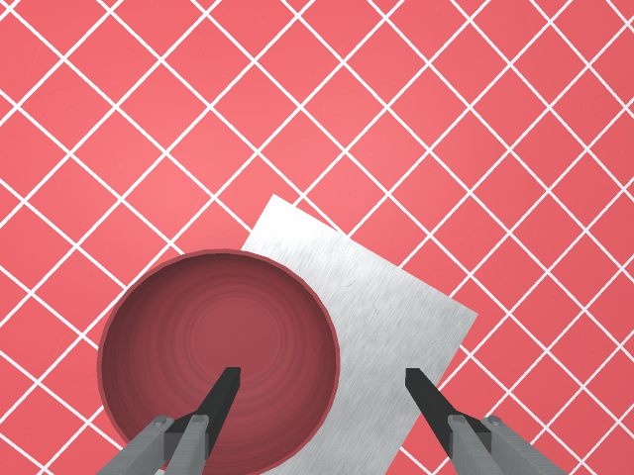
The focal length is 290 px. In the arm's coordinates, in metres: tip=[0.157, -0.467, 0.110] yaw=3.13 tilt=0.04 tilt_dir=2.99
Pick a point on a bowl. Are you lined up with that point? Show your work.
Bowl: pixel (214, 332)
Going straight down, the gripper lands at: (316, 335)
Offset right in the image ≈ -0.084 m
Offset up in the image ≈ -0.005 m
Image right, in the arm's axes = (cos(yaw), sin(yaw)) = (cos(3.13), sin(3.13)) = (-1.000, 0.012)
Image up, in the arm's axes = (-sin(yaw), cos(yaw)) = (-0.012, -1.000)
Move = offset right × image right + offset up × image up = -0.084 × (-1.000, 0.012) + (-0.005) × (-0.012, -1.000) = (0.084, 0.004) m
Target = tip + move = (0.157, -0.467) + (0.084, 0.004) = (0.241, -0.463) m
Distance to move = √(0.084² + 0.004²) = 0.084 m
Lined up (within 0.02 m)? 0.084 ≥ 0.02, so no
